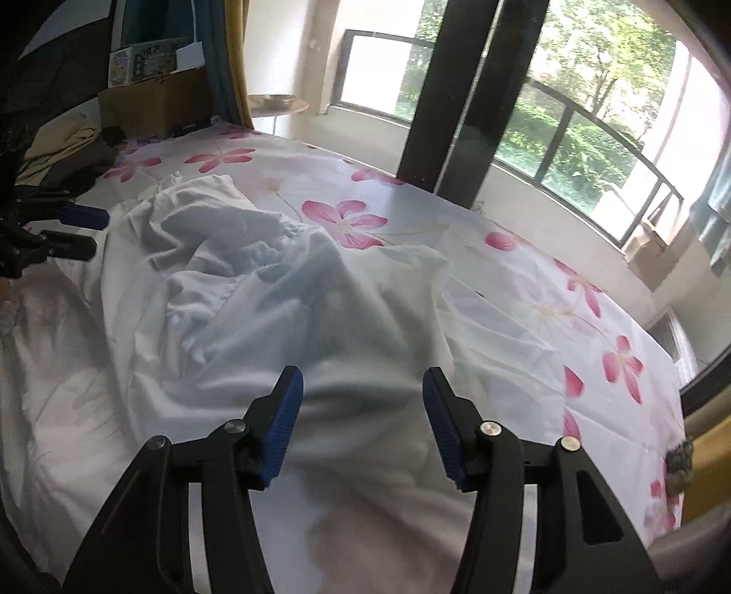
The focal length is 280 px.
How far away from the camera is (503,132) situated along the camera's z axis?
1.026 ft

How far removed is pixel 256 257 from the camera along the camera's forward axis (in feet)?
0.647

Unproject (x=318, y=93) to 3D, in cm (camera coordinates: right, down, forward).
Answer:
(-32.6, -141.6, 150.3)

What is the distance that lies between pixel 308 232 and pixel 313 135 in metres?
1.972

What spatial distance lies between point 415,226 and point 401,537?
0.286 meters

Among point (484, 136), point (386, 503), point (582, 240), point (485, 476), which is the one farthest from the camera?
point (582, 240)

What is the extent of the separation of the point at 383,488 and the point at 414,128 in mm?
421

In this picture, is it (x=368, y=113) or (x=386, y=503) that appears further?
(x=368, y=113)

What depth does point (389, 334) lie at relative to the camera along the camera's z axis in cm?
15.4

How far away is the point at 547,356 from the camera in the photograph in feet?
0.696

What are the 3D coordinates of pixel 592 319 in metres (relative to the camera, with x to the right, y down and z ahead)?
(0.274, 0.018, 0.263)

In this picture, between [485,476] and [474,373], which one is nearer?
[485,476]

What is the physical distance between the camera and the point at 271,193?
11.76 inches

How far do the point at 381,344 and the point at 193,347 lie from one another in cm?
10.6

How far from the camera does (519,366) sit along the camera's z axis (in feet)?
0.656

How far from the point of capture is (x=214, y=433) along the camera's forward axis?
7.3 centimetres

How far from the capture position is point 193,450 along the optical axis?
0.214 ft
